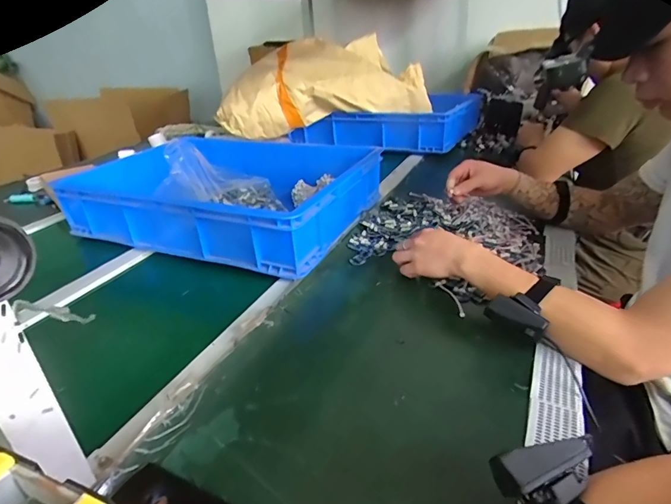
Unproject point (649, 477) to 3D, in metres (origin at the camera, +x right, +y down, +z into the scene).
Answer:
(0.238, 0.170, 0.314)

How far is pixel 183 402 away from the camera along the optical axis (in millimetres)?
463

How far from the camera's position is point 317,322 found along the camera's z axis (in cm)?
60.0

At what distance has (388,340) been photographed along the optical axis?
1.858 ft

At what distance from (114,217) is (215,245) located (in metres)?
0.243

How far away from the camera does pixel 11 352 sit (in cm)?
30.2

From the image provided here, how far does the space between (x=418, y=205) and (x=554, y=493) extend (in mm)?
707

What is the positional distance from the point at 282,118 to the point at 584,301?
103.6cm

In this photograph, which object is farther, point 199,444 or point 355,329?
point 355,329

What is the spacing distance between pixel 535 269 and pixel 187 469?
589mm

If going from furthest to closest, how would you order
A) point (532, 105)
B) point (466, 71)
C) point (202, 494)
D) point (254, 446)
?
point (466, 71) → point (532, 105) → point (254, 446) → point (202, 494)

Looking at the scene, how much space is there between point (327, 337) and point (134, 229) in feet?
1.569

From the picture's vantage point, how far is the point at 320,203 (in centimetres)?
71.7

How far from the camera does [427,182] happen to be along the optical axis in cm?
105.9

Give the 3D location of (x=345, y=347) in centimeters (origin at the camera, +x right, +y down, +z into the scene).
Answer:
(1.4, 12.7, 55.2)

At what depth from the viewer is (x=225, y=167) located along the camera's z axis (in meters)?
1.092

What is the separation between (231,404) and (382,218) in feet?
1.696

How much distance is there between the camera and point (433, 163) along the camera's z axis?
119.5 cm

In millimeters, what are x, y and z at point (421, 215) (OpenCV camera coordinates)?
(182, -77, 881)

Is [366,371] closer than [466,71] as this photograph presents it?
Yes

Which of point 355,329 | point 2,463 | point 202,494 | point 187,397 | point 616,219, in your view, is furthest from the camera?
point 616,219

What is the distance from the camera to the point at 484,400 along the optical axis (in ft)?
1.555

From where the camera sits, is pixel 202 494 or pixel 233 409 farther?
pixel 233 409
